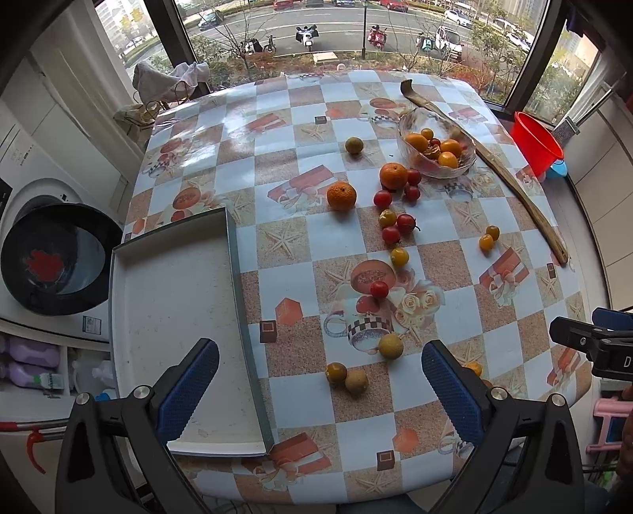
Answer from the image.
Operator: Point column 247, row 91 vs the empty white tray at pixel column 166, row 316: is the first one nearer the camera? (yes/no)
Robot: No
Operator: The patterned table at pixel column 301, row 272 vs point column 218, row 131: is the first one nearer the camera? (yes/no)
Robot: Yes
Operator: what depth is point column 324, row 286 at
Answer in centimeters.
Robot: 28.1 cm
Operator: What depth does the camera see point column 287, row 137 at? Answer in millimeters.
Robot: 359 mm
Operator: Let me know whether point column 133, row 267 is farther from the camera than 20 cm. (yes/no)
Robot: Yes
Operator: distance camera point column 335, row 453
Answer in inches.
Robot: 8.6 in
